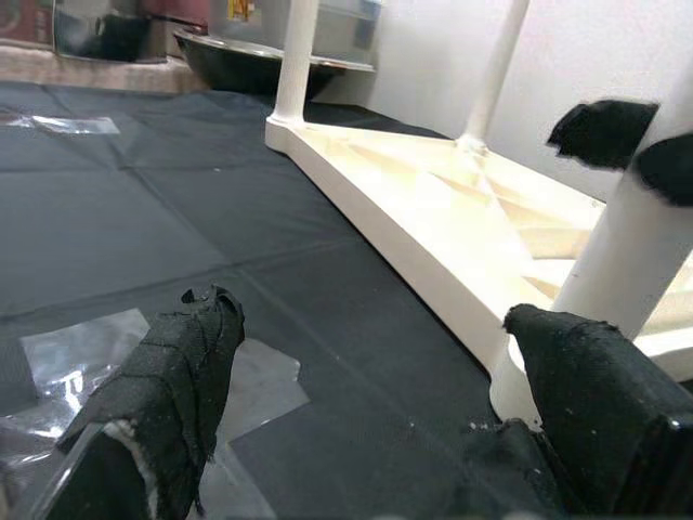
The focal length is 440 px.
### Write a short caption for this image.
Robot gripper beside a cream plastic rack

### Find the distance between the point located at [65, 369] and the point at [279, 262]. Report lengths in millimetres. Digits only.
133

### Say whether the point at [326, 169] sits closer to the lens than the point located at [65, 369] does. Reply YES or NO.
NO.

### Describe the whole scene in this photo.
Two gripper fingers wrapped in black material reach over a dark, creased covering with clear tape stuck to it. On the right, a cream plastic rack with upright posts stands beside a pale wall. A metal bowl and some other containers sit in the background.

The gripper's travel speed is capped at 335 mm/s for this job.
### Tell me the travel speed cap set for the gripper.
The gripper's travel speed is capped at 335 mm/s.

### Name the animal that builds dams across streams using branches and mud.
The beaver

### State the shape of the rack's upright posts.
Cylindrical

